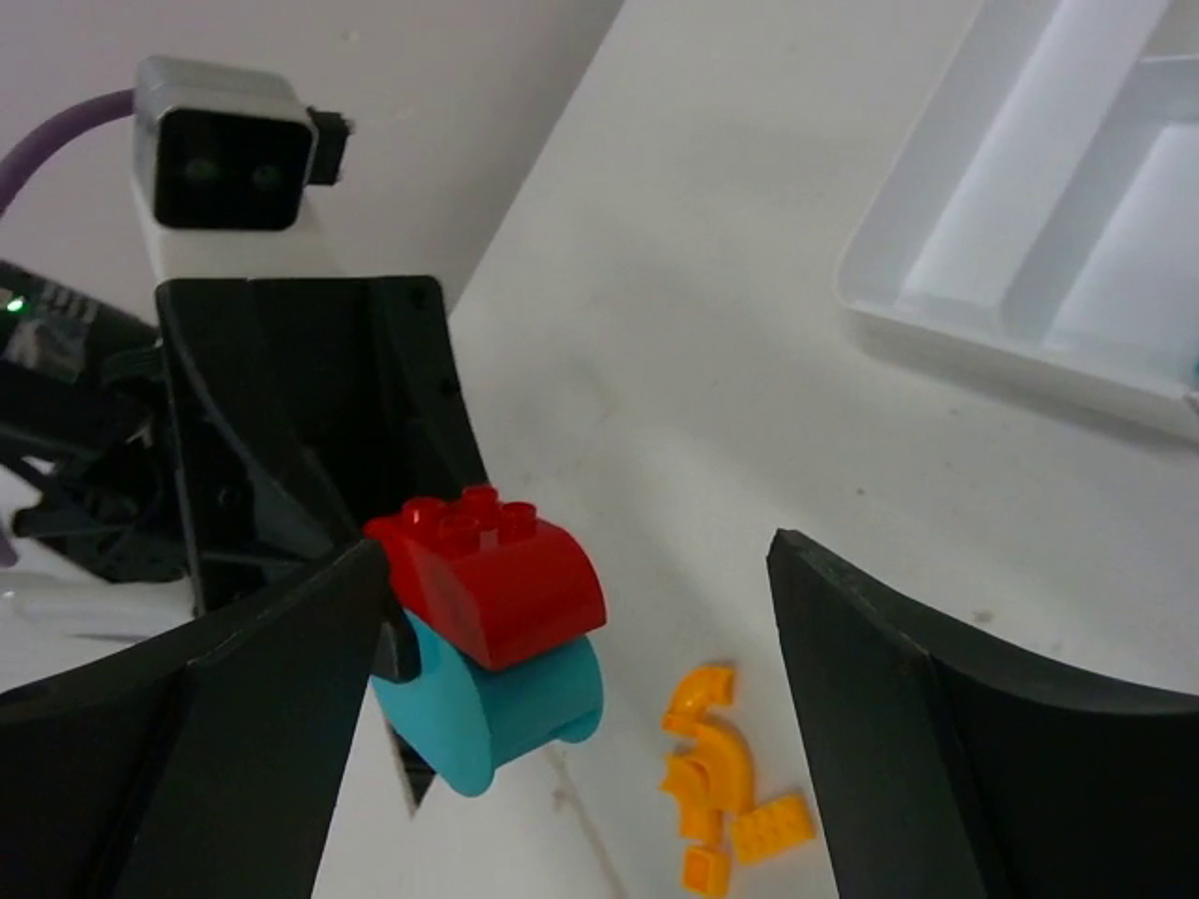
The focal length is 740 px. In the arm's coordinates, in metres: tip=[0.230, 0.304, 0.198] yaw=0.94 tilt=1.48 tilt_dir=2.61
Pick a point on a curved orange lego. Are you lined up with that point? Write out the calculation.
Curved orange lego: at (705, 688)
Going straight down, the gripper lands at: (966, 695)
Error right in the image ≈ -0.110 m
Error up in the image ≈ 0.024 m
Image right, in the arm's axes = (cos(yaw), sin(yaw)) = (cos(0.94), sin(0.94)) = (0.590, 0.808)
Image up, in the arm's axes = (-sin(yaw), cos(yaw)) = (-0.808, 0.590)
Move = error right × image right + error up × image up = -0.110 × (0.590, 0.808) + 0.024 × (-0.808, 0.590) = (-0.084, -0.075) m
Target = tip + move = (0.230, 0.304) + (-0.084, -0.075) = (0.146, 0.229) m
Distance to move = √((-0.084)² + (-0.075)²) = 0.113 m
Lined up (within 0.02 m)? 0.113 ≥ 0.02, so no
